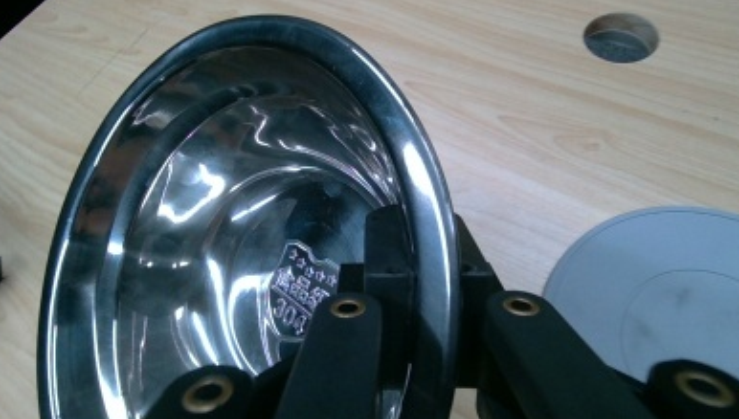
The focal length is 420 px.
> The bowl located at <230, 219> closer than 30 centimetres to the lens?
yep
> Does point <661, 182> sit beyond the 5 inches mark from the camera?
yep
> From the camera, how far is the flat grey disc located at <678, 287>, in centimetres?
21.5
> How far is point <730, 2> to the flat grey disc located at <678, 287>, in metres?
0.224
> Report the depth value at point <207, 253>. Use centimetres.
14.2
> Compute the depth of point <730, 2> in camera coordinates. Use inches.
11.5
